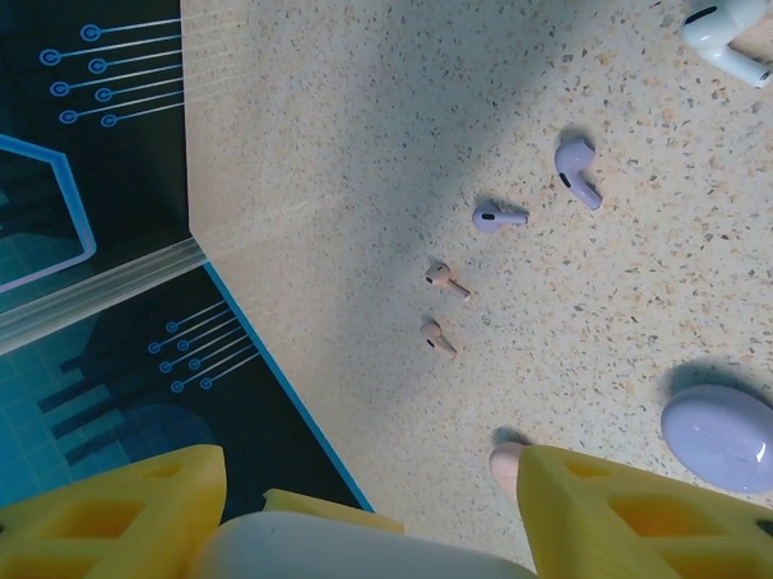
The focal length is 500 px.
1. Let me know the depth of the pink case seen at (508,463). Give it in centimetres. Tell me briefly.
34.6 cm, roughly.
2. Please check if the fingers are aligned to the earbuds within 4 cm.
no
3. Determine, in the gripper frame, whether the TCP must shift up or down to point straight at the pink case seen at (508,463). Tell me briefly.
It's down.
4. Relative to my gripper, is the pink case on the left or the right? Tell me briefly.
Confirmed: right.
